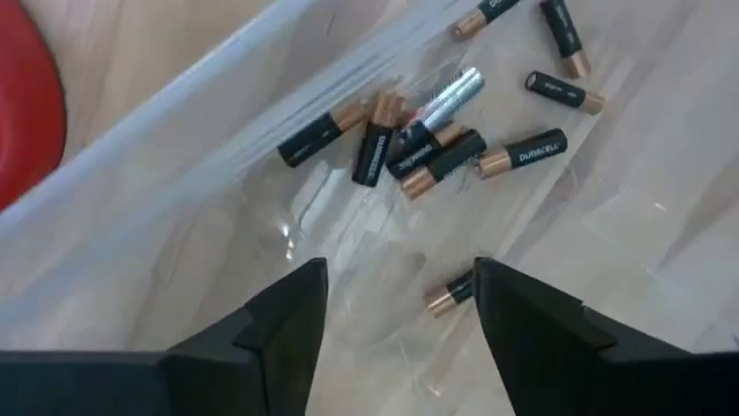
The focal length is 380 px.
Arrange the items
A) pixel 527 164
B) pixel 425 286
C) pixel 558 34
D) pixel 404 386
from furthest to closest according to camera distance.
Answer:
pixel 404 386, pixel 425 286, pixel 527 164, pixel 558 34

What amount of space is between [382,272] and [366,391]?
0.098m

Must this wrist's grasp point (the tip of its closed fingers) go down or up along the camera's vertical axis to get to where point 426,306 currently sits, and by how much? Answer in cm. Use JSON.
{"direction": "down", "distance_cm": 4.5}

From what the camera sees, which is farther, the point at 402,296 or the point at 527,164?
the point at 402,296

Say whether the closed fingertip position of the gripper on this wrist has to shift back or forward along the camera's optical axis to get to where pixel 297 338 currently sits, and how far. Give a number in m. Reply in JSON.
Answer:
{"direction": "back", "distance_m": 0.035}

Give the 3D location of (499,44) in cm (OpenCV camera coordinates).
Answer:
(6.8, -8.9, 19.9)

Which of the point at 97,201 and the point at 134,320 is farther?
the point at 134,320

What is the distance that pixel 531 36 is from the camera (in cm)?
19.9

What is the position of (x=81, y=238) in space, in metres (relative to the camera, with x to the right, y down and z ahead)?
(-0.164, 0.015, 0.209)

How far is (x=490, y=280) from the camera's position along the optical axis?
0.094 m

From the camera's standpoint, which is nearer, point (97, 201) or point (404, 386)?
point (97, 201)

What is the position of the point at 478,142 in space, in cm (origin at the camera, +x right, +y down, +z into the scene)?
(5.9, -3.8, 20.8)

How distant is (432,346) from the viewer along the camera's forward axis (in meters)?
0.263

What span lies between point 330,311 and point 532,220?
14.2 centimetres

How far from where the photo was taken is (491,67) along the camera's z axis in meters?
0.202

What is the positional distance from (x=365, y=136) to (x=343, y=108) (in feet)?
0.063

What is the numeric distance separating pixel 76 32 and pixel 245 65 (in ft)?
0.255

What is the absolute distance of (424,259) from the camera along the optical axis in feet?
0.781

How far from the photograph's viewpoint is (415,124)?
8.14 inches

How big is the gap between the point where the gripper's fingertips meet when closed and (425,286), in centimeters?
14.1

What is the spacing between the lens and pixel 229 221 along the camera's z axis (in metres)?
0.215

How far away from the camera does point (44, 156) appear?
180 mm

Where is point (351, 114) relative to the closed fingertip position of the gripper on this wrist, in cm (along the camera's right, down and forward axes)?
(-2.1, -7.1, 9.3)

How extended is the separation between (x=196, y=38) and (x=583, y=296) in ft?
0.946

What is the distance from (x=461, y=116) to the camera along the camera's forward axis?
209 mm

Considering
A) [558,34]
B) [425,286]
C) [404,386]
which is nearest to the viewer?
[558,34]

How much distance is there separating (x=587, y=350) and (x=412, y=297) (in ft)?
0.626
